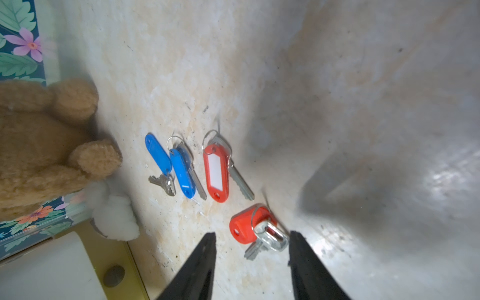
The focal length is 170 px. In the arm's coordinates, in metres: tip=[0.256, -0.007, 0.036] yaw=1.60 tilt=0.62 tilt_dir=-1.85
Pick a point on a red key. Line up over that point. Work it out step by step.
Red key: pixel (244, 228)
Spot straight below the gripper: (272, 212)
Offset right in the image ≈ -0.022 m
Offset up in the image ≈ -0.022 m
Image right, in the arm's axes = (cos(yaw), sin(yaw)) = (cos(1.60), sin(1.60)) = (-0.029, 1.000)
Image up, in the arm's axes = (-sin(yaw), cos(yaw)) = (-1.000, -0.029)
Move = offset right × image right + offset up × image up = -0.022 × (-0.029, 1.000) + (-0.022) × (-1.000, -0.029) = (0.023, -0.021) m
Target = tip + move = (0.256, -0.007) + (0.023, -0.021) = (0.279, -0.028) m
Distance to move = √(0.023² + (-0.021)²) = 0.031 m
Lined up already (within 0.02 m)? 0.031 ≥ 0.02, so no
